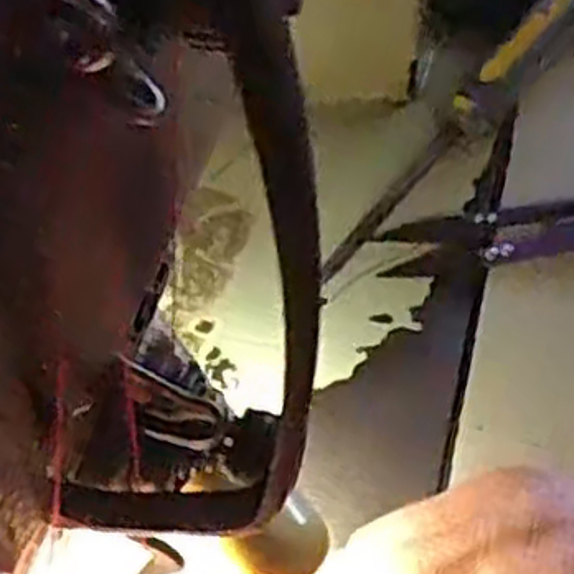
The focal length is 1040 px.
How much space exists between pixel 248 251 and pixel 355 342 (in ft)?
0.180

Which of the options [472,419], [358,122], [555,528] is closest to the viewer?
[555,528]

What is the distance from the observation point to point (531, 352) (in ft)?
1.093

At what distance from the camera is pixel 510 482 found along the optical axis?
246 millimetres

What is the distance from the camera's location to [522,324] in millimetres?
340

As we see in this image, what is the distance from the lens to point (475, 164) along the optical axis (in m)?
0.385

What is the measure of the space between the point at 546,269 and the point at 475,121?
66mm

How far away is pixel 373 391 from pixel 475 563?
0.359 ft

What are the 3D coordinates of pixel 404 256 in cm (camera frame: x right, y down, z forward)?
(4.0, -1.0, 35.5)

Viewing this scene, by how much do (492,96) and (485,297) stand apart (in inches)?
3.42

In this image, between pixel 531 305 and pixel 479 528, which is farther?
pixel 531 305

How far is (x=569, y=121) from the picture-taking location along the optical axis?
0.395 m

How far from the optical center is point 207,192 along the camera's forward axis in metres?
0.380

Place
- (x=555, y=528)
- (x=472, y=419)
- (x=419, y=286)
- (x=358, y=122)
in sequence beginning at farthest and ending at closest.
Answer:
(x=358, y=122)
(x=419, y=286)
(x=472, y=419)
(x=555, y=528)

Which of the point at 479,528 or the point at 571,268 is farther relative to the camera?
the point at 571,268

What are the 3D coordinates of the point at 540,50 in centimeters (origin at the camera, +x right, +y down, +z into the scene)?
(9.6, -9.0, 40.5)

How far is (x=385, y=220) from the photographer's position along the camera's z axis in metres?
0.368

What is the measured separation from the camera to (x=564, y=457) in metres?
0.309

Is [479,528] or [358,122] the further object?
[358,122]

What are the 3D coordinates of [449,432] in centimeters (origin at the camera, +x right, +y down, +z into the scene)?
(5.0, 4.5, 31.7)

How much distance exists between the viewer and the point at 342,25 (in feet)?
1.318

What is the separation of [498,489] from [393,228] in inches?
5.52

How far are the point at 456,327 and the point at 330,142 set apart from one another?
9.6 centimetres
